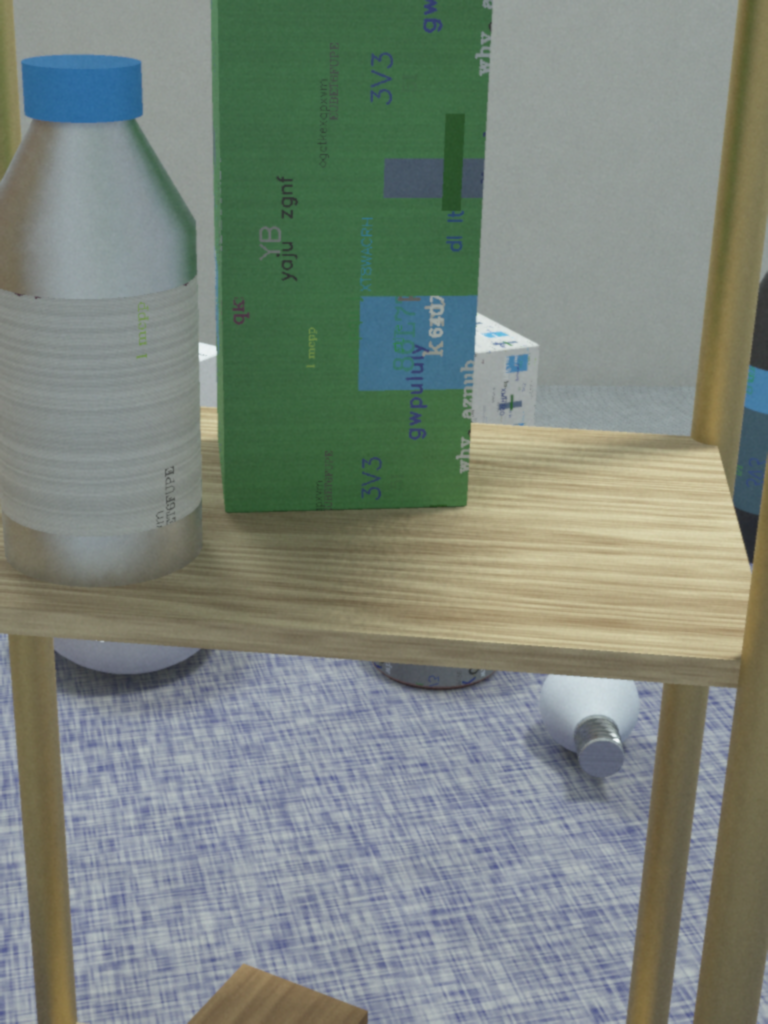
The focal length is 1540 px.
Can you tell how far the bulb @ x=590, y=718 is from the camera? around 866 mm
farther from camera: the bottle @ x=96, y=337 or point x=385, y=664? point x=385, y=664
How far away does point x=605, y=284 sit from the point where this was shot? around 4230 mm
